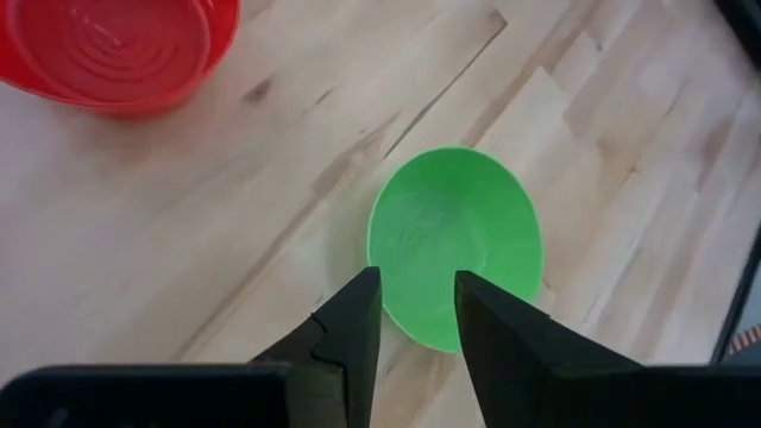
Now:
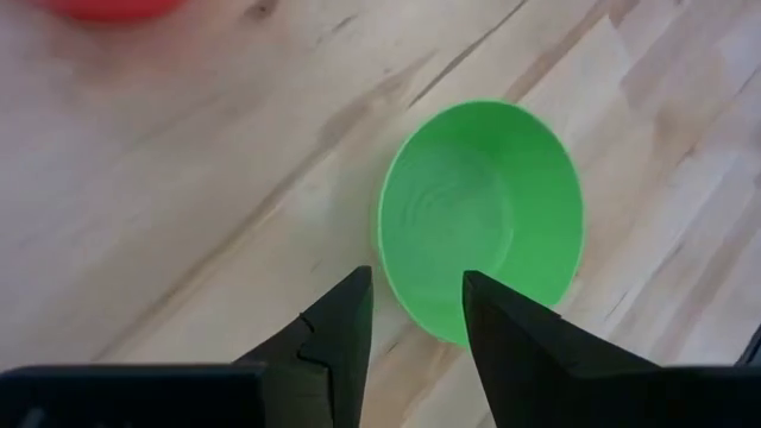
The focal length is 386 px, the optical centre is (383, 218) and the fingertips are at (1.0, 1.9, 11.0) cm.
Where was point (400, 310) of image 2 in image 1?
[397, 330]
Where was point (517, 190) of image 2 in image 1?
[485, 221]
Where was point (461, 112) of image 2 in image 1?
[426, 159]
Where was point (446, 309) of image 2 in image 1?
[438, 323]
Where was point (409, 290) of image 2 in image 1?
[402, 312]
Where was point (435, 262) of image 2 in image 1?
[422, 287]
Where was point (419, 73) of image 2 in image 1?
[389, 130]
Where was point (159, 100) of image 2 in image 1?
[178, 176]
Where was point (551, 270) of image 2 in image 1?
[522, 284]
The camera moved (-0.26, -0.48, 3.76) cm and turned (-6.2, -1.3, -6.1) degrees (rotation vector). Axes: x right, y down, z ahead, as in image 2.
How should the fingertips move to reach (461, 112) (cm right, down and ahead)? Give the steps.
Match in image 1: (426, 159)
Lens distortion: small
With the camera's turn undone = (426, 159) rotated by (6.2, 1.3, 6.1) degrees = (444, 121)
Parallax in x = 444 - 461 = -17 px
Pixels from centre = 444 - 383 = 61 px
Depth = (focal length * move right - pixels from centre * move ahead) / parallax = (386 * (-0.26) - 61 * 3.76) / (-17) = (-100.36 - 229.36) / (-17) = -329.72 / (-17) = 19.4 cm
Right of the camera = (x - centre x) * depth / focal length = (461 - 383) * 19.4 / 386 = 3.9 cm
Down from the camera = (y - centre y) * depth / focal length = (112 - 218) * 19.4 / 386 = -5.3 cm
Offset = (right, down, depth) - fingertips = (3.9, -5.3, 19.4) - (1.0, 1.9, 11.0) = (2.9, -7.2, 8.4) cm
Between the fingers? no
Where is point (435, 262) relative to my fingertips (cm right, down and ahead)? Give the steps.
Match in image 1: (422, 287)
Lens distortion: small
With the camera's turn undone = (422, 287) rotated by (6.2, 1.3, 6.1) degrees = (425, 249)
Parallax in y = 249 - 262 = -13 px
Pixels from centre = 249 - 218 = 31 px
Depth = (focal length * move down - pixels from centre * move ahead) / parallax = (386 * (-0.48) - 31 * 3.76) / (-13) = (-185.28 - 116.56) / (-13) = -301.84 / (-13) = 23.2 cm
Right of the camera = (x - centre x) * depth / focal length = (435 - 383) * 23.2 / 386 = 3.1 cm
Down from the camera = (y - centre y) * depth / focal length = (262 - 218) * 23.2 / 386 = 2.6 cm
Offset = (right, down, depth) - fingertips = (3.1, 2.6, 23.2) - (1.0, 1.9, 11.0) = (2.1, 0.7, 12.2) cm
Between the fingers? no
